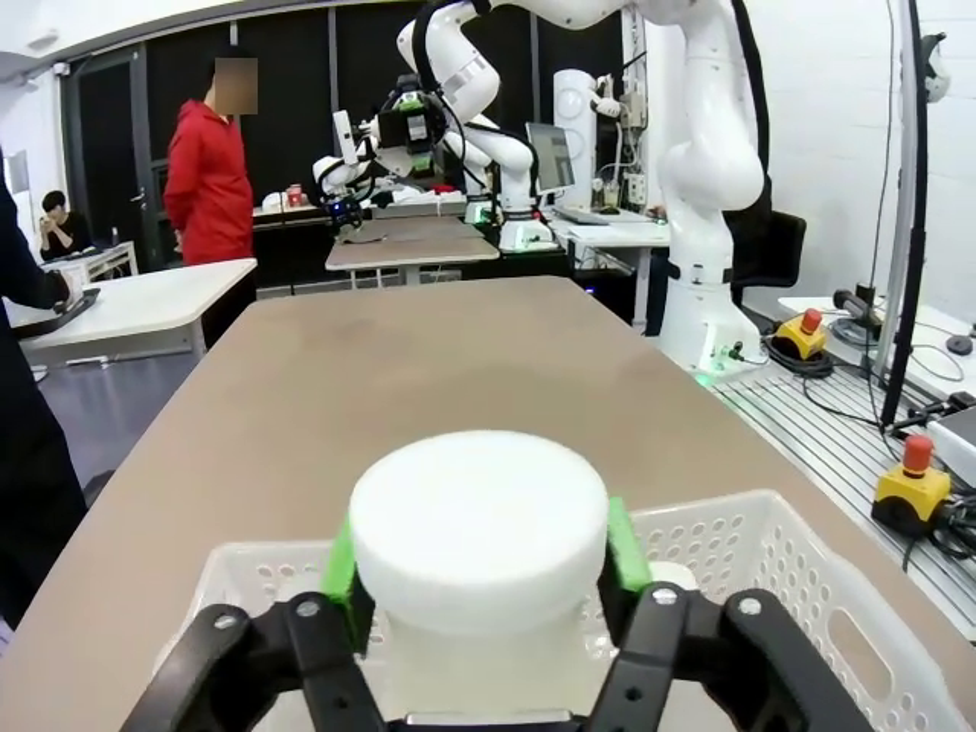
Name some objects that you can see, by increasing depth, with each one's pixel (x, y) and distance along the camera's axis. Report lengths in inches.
- white plastic basket: [734, 543]; 10.3 in
- black office chair: [775, 261]; 98.4 in
- computer monitor: [555, 168]; 111.3 in

